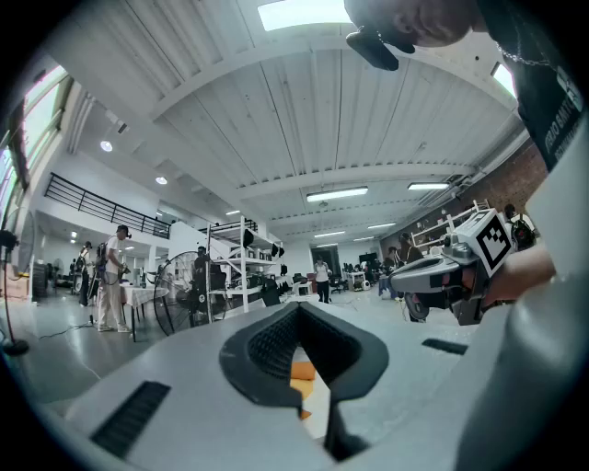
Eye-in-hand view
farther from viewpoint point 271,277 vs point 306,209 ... Point 306,209.
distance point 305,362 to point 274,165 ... 9.0 feet.
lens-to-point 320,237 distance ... 19.5 feet.
